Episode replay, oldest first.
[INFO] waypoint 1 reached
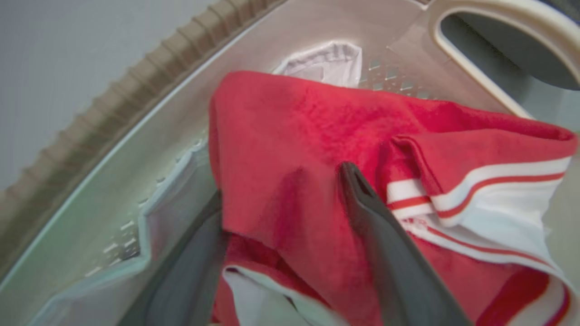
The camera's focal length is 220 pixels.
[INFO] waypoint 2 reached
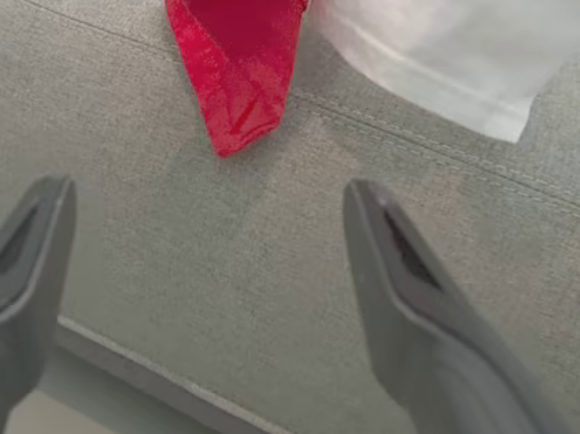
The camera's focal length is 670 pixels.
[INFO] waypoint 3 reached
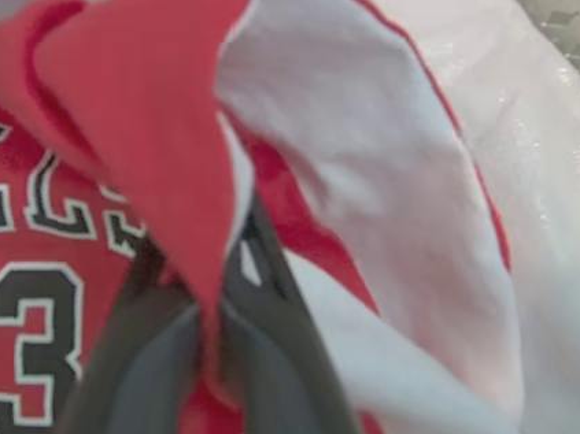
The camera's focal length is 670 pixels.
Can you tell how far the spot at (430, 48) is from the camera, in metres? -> About 0.20 m.
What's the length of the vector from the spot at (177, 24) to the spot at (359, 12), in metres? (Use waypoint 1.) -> About 0.20 m.
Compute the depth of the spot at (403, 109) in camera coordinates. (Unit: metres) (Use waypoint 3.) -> About 0.13 m.
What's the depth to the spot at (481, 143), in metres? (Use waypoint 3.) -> About 0.20 m.
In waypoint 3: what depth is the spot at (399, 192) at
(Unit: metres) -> About 0.14 m.
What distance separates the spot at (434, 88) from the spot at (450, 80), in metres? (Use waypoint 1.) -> About 0.01 m.
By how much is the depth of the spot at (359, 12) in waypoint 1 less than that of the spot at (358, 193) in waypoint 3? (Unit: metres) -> 0.03 m.
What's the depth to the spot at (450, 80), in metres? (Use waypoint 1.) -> About 0.13 m.
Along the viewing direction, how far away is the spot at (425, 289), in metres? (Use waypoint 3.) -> About 0.15 m.
